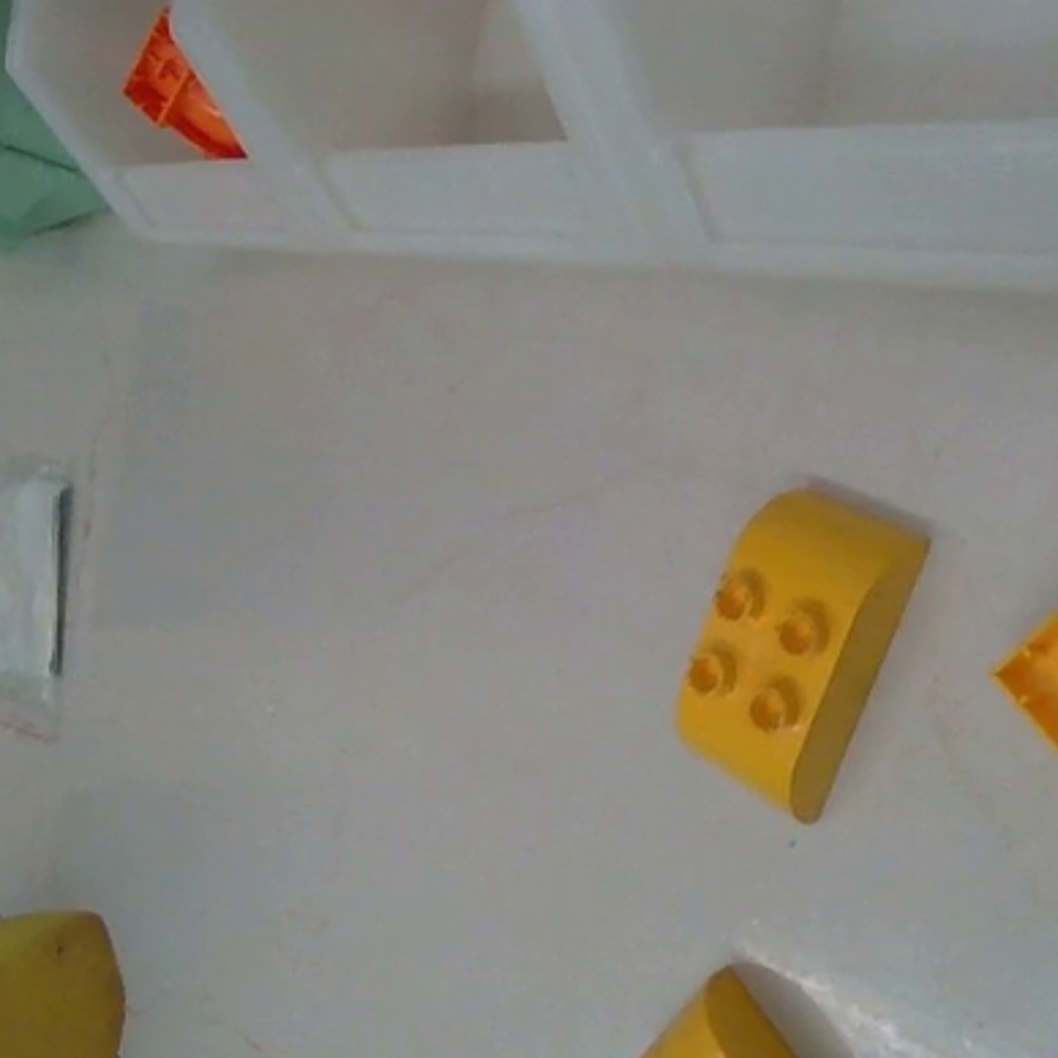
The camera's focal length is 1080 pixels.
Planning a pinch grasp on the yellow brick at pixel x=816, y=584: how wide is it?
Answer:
~3.5 centimeters
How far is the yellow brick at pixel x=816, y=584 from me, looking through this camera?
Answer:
~20.7 centimeters
